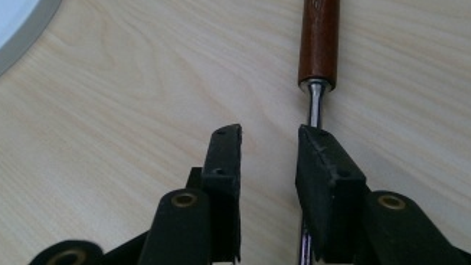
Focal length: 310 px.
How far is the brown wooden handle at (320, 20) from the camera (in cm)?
14.2
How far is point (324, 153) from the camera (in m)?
0.078
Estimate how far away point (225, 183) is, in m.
0.075
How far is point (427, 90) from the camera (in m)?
0.146
